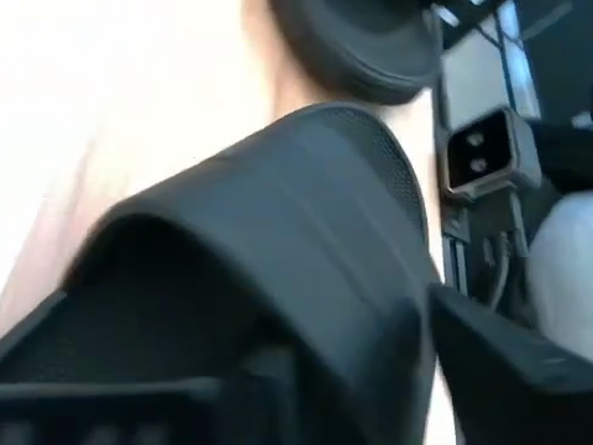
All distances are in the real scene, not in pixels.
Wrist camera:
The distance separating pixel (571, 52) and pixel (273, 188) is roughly 129 inches.
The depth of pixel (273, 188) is 4 inches.
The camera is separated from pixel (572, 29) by 101 inches.
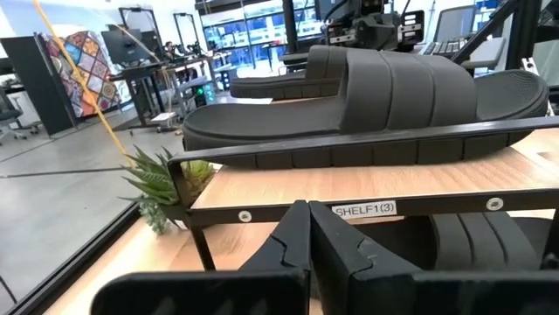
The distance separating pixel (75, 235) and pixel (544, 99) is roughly 97 inches.
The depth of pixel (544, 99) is 7 inches.
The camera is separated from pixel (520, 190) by 6 inches.
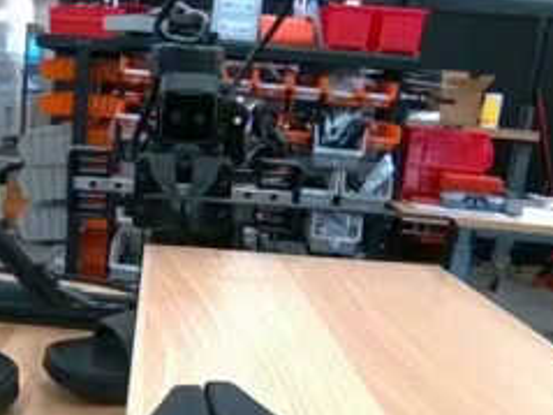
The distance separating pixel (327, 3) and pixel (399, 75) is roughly 12 inches.
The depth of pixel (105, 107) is 97 inches.
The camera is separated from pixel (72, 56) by 98 inches.
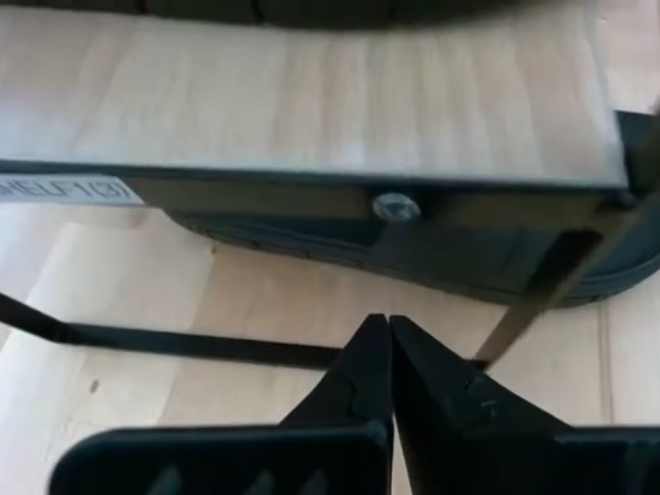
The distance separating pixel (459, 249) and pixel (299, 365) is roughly 4 inches.
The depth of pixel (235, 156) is 3 inches.
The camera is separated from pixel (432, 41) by 3 inches.
